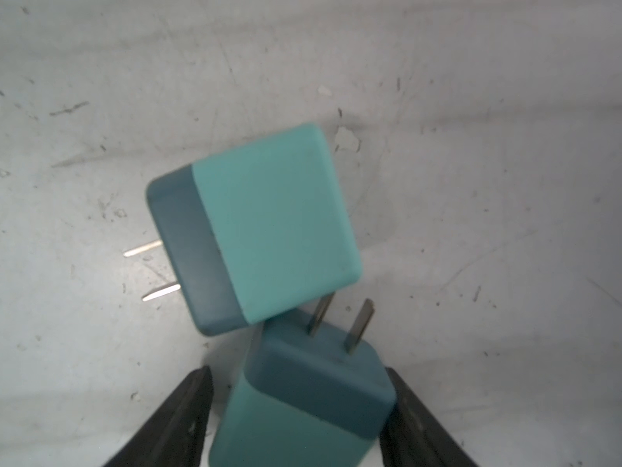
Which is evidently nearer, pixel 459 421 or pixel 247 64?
pixel 247 64

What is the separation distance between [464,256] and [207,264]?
0.083 metres

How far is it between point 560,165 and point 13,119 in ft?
0.580

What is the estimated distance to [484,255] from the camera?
0.305ft

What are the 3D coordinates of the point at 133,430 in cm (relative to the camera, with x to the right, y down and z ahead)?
(-6.7, 6.9, 9.4)

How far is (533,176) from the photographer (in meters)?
0.090

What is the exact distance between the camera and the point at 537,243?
0.094 metres

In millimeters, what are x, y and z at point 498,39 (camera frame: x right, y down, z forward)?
(57, -55, 84)

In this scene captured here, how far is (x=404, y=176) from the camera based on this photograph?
0.088 metres

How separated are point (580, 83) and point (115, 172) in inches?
5.89

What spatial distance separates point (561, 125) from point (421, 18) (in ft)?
0.179

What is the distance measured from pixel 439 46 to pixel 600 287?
3.69 inches

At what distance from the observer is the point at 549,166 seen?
0.296ft

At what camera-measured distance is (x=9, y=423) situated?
0.090 meters

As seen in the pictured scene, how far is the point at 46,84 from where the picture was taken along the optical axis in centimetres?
7.6

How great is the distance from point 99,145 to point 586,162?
15.7 centimetres

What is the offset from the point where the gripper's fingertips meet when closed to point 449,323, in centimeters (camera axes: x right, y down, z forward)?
(5.5, -2.1, 0.1)

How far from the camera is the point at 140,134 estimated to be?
0.080 meters

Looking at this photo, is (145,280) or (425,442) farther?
(145,280)

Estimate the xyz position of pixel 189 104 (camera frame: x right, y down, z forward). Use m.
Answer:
(-0.039, -0.038, 0.080)

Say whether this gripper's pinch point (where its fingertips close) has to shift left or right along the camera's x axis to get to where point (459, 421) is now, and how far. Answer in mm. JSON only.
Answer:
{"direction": "right", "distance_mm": 61}

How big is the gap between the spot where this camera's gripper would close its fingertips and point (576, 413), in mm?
105

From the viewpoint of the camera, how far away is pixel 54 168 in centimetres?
8.0
